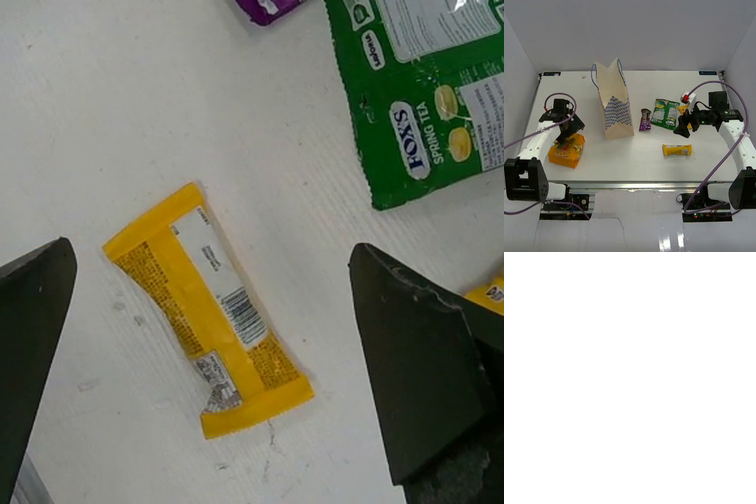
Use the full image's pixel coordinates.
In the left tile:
Tell the distance of the fingers tips to the yellow bar wrapper near column 206, row 328. Give it in m. Round it. Reply in plain English. The straight-line distance between the gripper tips and the yellow bar wrapper near column 206, row 328 is 0.14 m.
